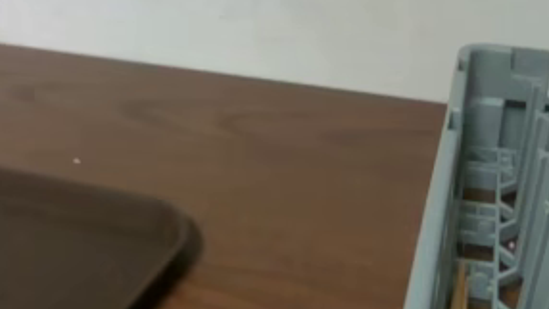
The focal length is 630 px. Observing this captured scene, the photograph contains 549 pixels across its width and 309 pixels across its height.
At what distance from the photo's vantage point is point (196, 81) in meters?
0.65

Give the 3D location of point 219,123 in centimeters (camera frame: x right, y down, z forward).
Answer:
(-4.4, -2.6, 56.6)

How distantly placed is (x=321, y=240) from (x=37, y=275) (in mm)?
167

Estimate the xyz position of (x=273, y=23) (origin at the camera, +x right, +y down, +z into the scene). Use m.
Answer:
(0.002, -0.127, 0.625)

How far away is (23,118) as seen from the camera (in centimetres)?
58.4

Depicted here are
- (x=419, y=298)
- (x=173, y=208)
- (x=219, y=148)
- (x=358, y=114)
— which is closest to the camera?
(x=419, y=298)

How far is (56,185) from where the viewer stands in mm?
465

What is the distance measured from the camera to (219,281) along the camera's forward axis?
1.245 ft

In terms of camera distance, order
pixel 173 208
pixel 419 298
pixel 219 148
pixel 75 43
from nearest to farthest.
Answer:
pixel 419 298 → pixel 173 208 → pixel 219 148 → pixel 75 43

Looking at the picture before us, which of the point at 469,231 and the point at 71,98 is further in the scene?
the point at 71,98

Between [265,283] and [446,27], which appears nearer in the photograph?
[265,283]

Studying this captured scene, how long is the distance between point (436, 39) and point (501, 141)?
142 millimetres

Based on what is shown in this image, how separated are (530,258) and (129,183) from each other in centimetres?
29.2

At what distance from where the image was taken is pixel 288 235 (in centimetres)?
41.7

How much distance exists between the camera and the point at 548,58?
43.7 centimetres

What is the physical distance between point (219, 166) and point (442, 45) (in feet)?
0.78

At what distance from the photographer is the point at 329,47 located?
61.5cm

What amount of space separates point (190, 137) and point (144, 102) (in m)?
0.08

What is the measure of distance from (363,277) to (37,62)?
18.46 inches

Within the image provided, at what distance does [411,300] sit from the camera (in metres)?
0.21

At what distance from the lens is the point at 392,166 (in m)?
0.49

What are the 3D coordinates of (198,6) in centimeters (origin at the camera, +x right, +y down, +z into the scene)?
(-7.1, -14.6, 64.7)

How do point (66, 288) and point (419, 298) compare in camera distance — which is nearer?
point (419, 298)
